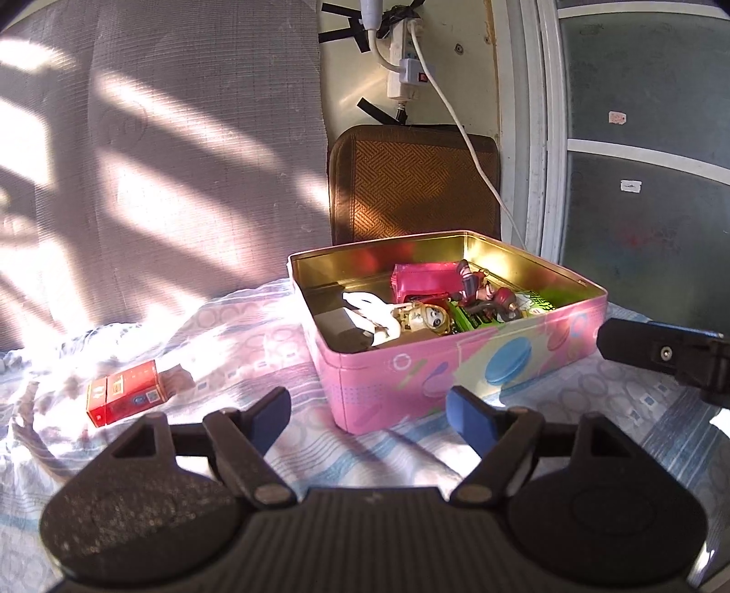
Distance, the spot at (89,350) to the spot at (560,443)?
a: 1.09 m b: 0.75 m c: 0.52 m
c
Which of the two, the spot at (448,287) or the spot at (147,430), is further from the camera?
a: the spot at (147,430) b: the spot at (448,287)
b
Find the distance between the spot at (560,443) and the camera.
a: 0.14 m b: 0.08 m c: 0.03 m d: 0.05 m
b
Need depth of the spot at (538,440) from the camera.
a: 0.08 m b: 0.02 m c: 0.04 m d: 0.01 m
a
Measure how far the spot at (538,440) and the spot at (147,430) are from each other.
a: 0.22 m b: 0.11 m
b
What's the as-the-crow-flies distance from the spot at (263,51) to the spot at (448,287)?
a: 0.43 m b: 0.30 m
a
